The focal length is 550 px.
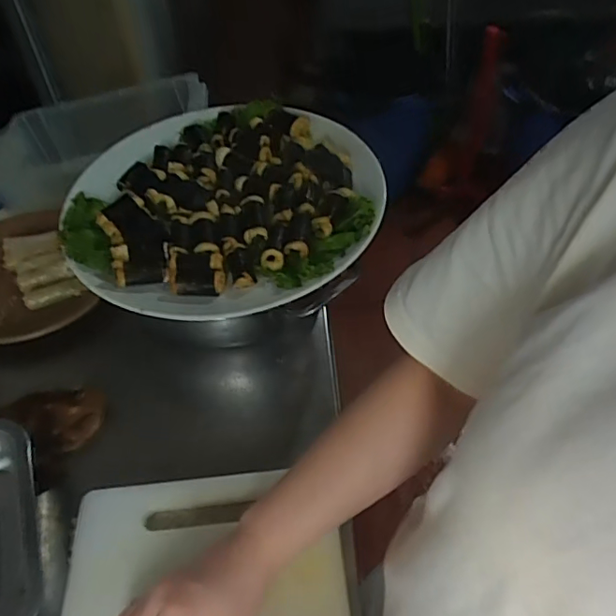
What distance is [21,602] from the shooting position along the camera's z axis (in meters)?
0.432

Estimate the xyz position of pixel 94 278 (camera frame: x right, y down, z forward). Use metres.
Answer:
(-0.206, -0.028, 0.530)

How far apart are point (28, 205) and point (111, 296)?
0.365 m

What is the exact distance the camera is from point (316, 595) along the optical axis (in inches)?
16.34

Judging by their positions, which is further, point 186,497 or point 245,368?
point 245,368

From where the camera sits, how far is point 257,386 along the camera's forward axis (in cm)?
60.1

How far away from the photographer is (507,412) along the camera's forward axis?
0.213 metres

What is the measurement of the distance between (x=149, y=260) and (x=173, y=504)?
0.753 feet

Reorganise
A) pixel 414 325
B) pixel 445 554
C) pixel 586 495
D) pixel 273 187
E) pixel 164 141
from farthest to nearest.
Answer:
pixel 164 141 → pixel 273 187 → pixel 414 325 → pixel 445 554 → pixel 586 495

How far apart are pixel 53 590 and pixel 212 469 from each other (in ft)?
0.568

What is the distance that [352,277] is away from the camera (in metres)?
0.527

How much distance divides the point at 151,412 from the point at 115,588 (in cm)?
18.5

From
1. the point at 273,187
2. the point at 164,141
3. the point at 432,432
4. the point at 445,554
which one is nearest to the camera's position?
the point at 445,554

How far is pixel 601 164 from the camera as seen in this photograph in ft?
0.702

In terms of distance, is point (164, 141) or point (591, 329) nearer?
point (591, 329)

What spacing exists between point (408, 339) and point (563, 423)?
6.55 inches

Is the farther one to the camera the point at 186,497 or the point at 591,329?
the point at 186,497

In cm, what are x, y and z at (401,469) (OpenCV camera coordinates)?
(6.8, 11.8, 40.1)

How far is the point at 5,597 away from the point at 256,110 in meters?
0.552

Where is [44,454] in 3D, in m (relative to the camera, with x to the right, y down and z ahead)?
(-0.242, 0.134, 0.503)

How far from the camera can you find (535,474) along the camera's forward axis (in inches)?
7.65

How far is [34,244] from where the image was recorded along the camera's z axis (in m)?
0.671

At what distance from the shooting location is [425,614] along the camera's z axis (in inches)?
10.43
